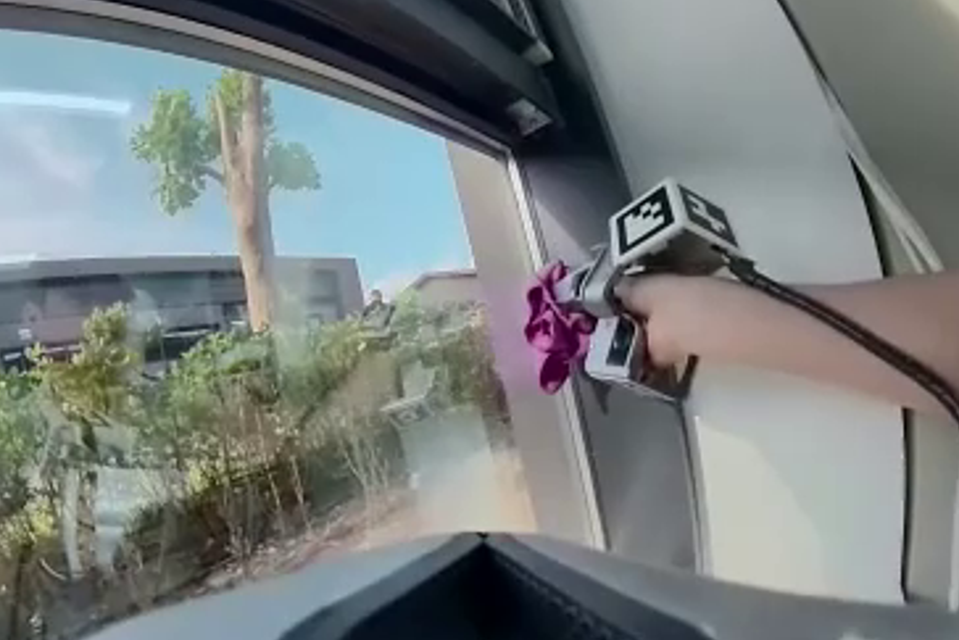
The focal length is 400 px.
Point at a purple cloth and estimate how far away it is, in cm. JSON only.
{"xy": [559, 333], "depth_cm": 40.1}
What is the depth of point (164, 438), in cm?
20.5
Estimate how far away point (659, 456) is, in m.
0.442
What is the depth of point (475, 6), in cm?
33.0
